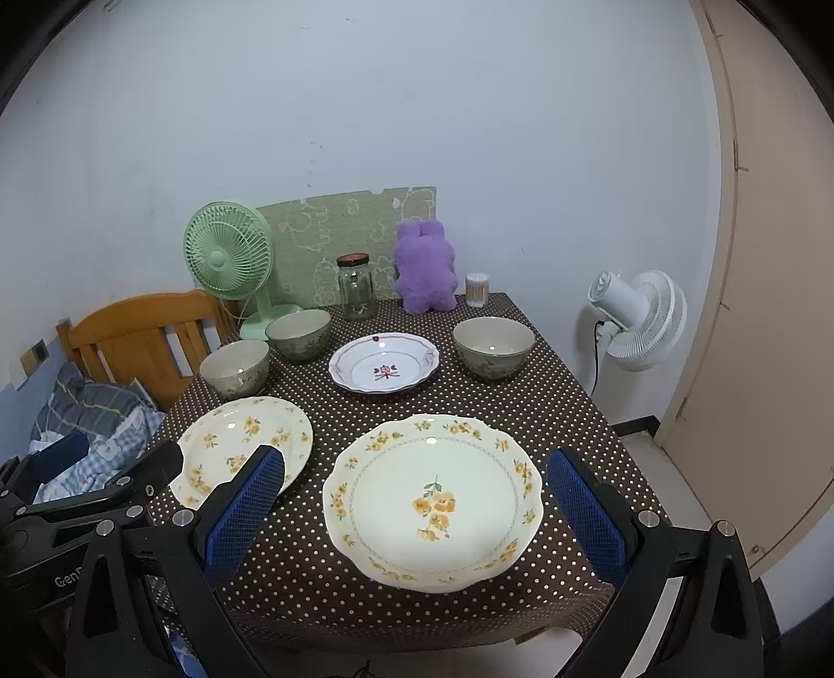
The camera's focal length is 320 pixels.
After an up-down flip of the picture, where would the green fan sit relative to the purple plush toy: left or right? left
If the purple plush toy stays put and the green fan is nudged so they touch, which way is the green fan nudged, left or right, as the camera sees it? right
